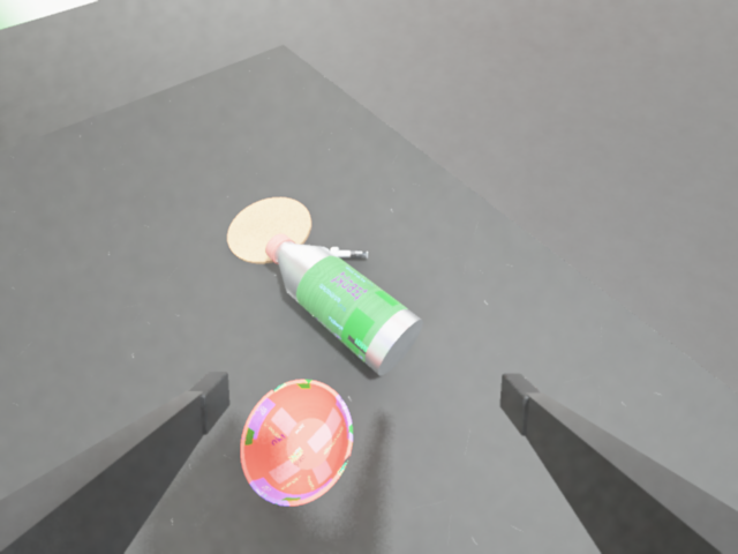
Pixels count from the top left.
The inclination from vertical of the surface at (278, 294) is 90°.
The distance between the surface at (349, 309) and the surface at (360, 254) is 103 mm.
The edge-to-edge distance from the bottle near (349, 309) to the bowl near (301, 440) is 35 mm.
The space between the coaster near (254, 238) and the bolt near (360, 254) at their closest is 41 mm.
